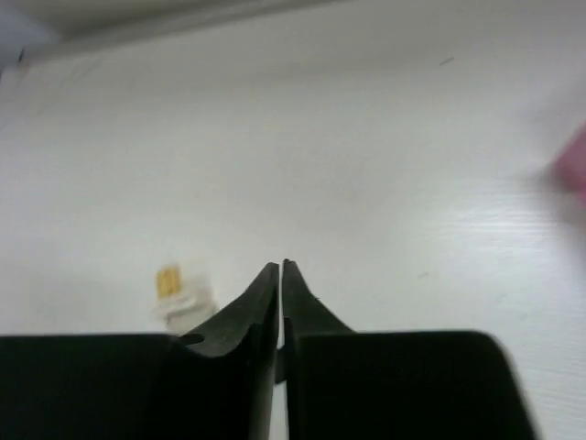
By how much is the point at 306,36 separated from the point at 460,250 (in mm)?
266

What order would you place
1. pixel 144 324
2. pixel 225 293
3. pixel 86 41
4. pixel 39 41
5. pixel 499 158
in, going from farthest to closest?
pixel 39 41 > pixel 86 41 > pixel 144 324 > pixel 225 293 > pixel 499 158

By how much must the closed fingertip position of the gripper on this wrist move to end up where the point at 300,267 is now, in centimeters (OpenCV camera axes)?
(1.1, 2.1, 18.1)

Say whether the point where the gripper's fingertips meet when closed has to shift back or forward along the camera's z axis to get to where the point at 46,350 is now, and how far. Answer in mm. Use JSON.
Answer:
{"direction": "back", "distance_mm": 116}

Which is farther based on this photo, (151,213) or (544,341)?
(151,213)

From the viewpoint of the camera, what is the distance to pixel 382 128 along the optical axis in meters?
0.328

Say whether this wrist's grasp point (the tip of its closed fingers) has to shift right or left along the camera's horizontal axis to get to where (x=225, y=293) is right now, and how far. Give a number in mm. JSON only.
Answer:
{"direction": "left", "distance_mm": 62}

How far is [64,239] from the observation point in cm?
44.5

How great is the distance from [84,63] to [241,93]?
27.3 cm

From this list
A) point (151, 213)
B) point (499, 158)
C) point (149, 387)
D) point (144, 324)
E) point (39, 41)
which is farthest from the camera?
point (39, 41)

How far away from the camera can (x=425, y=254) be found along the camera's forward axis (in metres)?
0.295

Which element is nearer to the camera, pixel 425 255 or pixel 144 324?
pixel 425 255

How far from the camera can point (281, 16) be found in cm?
39.6

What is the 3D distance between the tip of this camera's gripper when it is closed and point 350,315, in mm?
175

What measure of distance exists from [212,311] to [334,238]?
13.8 centimetres

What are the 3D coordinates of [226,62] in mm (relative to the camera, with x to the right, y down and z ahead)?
(-78, -182, 410)

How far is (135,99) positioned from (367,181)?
316 mm

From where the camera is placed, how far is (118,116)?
1.492 feet

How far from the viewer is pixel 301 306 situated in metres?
0.095

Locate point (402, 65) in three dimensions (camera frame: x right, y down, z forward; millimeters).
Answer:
(100, -146, 334)

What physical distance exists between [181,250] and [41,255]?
0.710 feet

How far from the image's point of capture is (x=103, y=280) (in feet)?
1.343

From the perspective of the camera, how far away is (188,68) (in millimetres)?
429

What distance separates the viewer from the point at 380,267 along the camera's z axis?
0.305 meters

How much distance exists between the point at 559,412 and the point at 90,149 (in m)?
0.542

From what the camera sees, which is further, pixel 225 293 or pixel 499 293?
pixel 225 293

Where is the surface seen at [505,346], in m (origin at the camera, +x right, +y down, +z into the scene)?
(0.155, 0.090, 0.262)
